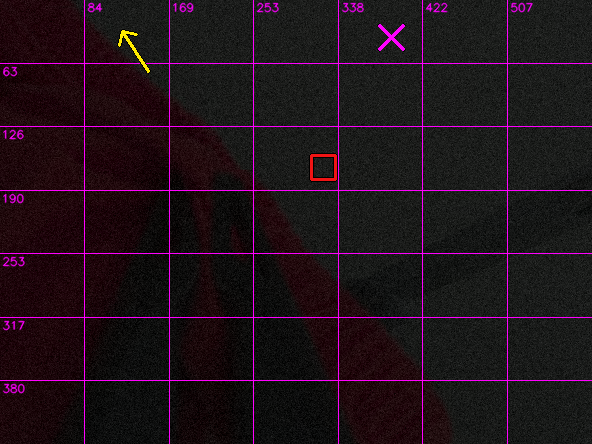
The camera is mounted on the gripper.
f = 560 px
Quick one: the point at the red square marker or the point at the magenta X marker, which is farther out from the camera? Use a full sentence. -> In this photo, of the point at the magenta X marker and the point at the red square marker, the more distant one is the point at the red square marker.
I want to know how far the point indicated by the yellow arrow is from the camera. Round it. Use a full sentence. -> The camera is separated from the point indicated by the yellow arrow by 58 centimetres.
